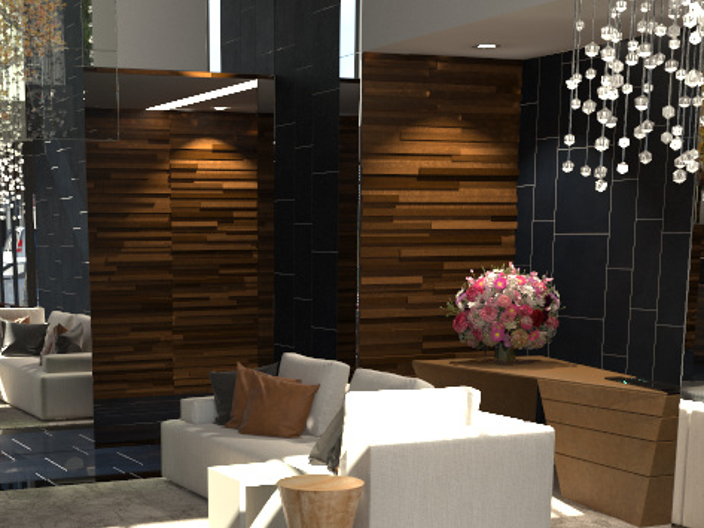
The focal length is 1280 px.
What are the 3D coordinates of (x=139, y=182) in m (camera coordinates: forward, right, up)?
(12.87, -2.10, 0.79)

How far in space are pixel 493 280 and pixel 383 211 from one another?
1.00 metres

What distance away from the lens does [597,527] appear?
281 inches

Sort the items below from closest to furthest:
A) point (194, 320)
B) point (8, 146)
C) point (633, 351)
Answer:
point (633, 351), point (8, 146), point (194, 320)

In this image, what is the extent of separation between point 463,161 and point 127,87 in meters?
3.08

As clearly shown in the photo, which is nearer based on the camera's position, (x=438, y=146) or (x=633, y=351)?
(x=633, y=351)

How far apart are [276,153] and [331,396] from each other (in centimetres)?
317

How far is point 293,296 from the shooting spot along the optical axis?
33.0 ft

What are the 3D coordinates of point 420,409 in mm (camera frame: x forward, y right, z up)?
(6222, 331, -700)

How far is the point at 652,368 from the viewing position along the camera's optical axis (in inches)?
333

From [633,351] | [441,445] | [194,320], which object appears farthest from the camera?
[194,320]

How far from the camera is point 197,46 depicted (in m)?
10.0

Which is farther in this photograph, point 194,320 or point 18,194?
point 194,320

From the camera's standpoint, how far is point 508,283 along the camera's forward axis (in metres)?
8.61

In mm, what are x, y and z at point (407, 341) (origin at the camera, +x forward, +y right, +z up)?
(9350, 392, -560)

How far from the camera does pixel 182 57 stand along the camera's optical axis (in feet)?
32.7

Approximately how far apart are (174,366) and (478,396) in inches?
280

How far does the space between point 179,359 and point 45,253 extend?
381 cm

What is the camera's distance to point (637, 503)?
7.21 metres

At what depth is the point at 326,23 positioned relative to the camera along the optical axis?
9.57 meters

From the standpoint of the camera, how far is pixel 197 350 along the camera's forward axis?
43.3 feet

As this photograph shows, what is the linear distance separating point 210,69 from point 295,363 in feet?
9.81
